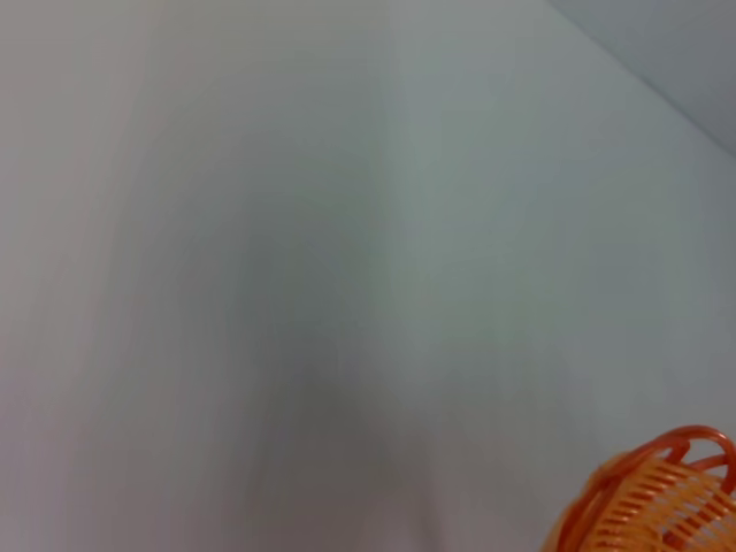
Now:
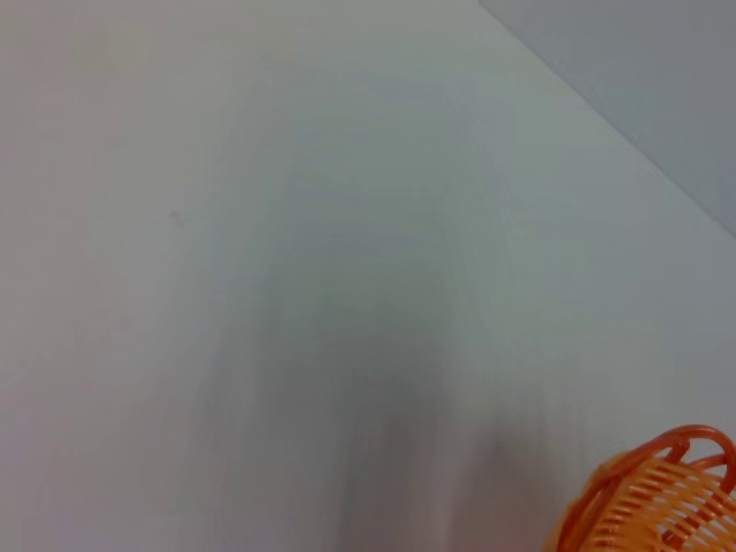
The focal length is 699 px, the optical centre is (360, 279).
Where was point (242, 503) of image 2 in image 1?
[46, 453]
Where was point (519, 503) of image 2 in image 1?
[366, 397]
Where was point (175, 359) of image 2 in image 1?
out of view
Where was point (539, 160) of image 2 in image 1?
[405, 27]
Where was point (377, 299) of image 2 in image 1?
[204, 215]
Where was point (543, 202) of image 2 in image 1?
[407, 77]
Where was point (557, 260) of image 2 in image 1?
[421, 140]
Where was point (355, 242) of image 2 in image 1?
[175, 154]
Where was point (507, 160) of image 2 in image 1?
[366, 32]
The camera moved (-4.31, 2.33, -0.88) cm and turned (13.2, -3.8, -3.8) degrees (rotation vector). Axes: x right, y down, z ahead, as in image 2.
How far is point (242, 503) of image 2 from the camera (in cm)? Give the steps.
Same point in image 1: (46, 453)
Lens distortion: small
With the camera's turn undone = (46, 453) rotated by (-13.2, 3.8, 3.8) degrees = (60, 608)
Parallax in x = 60 - 242 = -182 px
Pixels from centre = 60 - 360 = -300 px
Depth = (focal length * move right - pixels from centre * move ahead) / parallax = (699 * (-4.31) - (-300) * (-0.88)) / (-182) = (-3012.69 - 264) / (-182) = -3276.69 / (-182) = 18.0 cm
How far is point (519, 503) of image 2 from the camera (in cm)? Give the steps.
Same point in image 1: (366, 397)
Lens distortion: small
With the camera's turn undone = (366, 397) rotated by (-13.2, 3.8, 3.8) degrees = (401, 575)
Parallax in x = 401 - 519 = -118 px
Pixels from centre = 401 - 360 = 41 px
Depth = (focal length * move right - pixels from centre * move ahead) / parallax = (699 * (-4.31) - 41 * (-0.88)) / (-118) = (-3012.69 - (-36.08)) / (-118) = -2976.61 / (-118) = 25.2 cm
